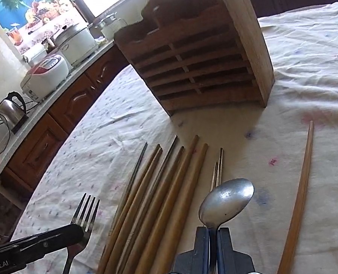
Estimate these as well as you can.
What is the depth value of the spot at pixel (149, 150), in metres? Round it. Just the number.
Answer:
0.29
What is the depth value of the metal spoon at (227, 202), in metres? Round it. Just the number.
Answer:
0.11
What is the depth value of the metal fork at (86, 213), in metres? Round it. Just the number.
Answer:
0.22
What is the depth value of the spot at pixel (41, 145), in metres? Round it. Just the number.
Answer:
1.06
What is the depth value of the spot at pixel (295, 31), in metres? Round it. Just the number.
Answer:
0.33
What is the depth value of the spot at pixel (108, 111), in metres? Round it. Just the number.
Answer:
0.49
